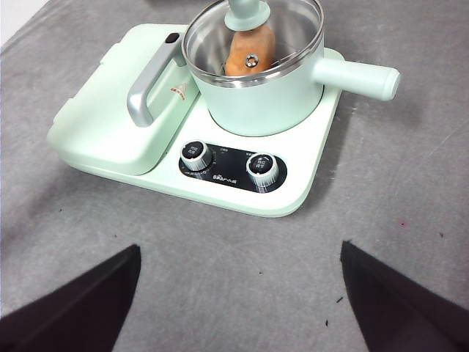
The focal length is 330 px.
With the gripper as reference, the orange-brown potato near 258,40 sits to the right.
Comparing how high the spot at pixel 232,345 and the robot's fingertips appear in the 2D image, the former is lower.
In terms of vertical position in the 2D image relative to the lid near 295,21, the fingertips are further down.
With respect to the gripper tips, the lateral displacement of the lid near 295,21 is 6.3 cm right.
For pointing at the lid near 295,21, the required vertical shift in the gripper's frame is up.
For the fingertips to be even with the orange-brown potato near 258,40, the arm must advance 28.8 cm.
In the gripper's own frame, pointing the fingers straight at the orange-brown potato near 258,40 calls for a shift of 1.9 cm right and 7.8 cm up.
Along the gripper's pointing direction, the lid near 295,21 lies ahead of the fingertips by 31.2 cm.
